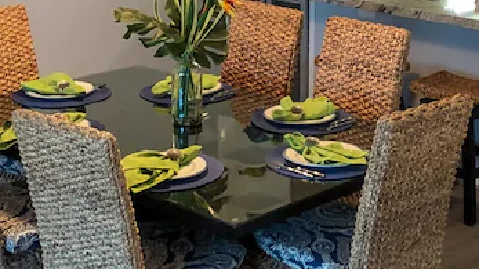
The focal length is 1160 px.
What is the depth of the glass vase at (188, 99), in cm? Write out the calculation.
Opposite edges: (182, 61), (188, 145)
Real span: about 28.1 cm
Span in pixels = sqrt((188 - 182)^2 + (145 - 61)^2) = 84 px
Distance = focal length * real span / span in pixels = 1160 * 28.1 / 84 = 388.0 cm
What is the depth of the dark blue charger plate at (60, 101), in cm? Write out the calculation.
Opposite edges: (11, 100), (111, 95)
Real span: about 34.7 cm
Span in pixels = sqrt((111 - 11)^2 + (100 - 95)^2) = 100 px
Distance = focal length * real span / span in pixels = 1160 * 34.7 / 100 = 402.5 cm
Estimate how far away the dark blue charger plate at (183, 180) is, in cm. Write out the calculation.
Opposite edges: (149, 195), (209, 155)
Real span: about 20.5 cm
Span in pixels = sqrt((209 - 149)^2 + (195 - 155)^2) = 72 px
Distance = focal length * real span / span in pixels = 1160 * 20.5 / 72 = 330.3 cm
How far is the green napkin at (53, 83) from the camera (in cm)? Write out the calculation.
Opposite edges: (20, 85), (87, 85)
Real span: about 23.4 cm
Span in pixels = 87 - 20 = 67 px
Distance = focal length * real span / span in pixels = 1160 * 23.4 / 67 = 405.1 cm
